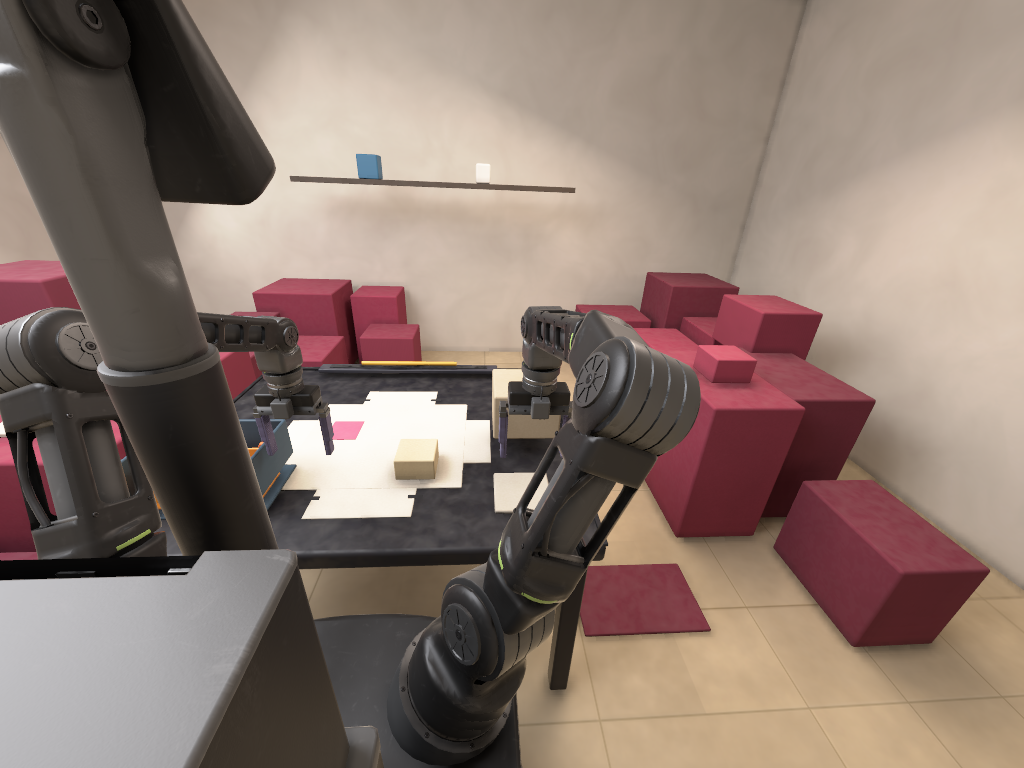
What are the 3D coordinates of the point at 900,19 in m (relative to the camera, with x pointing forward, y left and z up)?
(1.955, -1.889, 1.772)

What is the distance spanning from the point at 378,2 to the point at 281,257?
172.2cm

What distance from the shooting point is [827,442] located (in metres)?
1.613

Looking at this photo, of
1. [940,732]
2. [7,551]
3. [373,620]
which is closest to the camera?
[373,620]

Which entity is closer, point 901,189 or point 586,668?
point 586,668

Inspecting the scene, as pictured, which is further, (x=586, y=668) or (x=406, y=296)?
(x=406, y=296)

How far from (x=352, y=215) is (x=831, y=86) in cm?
310.2

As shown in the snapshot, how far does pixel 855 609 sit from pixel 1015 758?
41.0 centimetres

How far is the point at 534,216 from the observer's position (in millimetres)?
2975

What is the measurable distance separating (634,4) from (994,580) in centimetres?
340.1

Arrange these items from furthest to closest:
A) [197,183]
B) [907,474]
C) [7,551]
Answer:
[907,474]
[7,551]
[197,183]

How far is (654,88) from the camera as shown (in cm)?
267.0

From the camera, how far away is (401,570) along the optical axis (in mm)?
1477

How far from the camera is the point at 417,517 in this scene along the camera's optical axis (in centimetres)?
91.4

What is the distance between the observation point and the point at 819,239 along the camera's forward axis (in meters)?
2.419

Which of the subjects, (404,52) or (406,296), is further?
(406,296)

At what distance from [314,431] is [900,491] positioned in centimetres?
260.5

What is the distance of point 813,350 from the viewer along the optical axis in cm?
245.9

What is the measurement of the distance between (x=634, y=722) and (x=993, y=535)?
168.4 cm

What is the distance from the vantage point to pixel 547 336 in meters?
0.585

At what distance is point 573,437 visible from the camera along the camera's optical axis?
1.227ft

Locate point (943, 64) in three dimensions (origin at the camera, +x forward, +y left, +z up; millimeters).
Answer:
(1771, -1901, 1407)

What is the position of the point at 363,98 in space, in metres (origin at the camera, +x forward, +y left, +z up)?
(2.593, 0.958, 1.841)
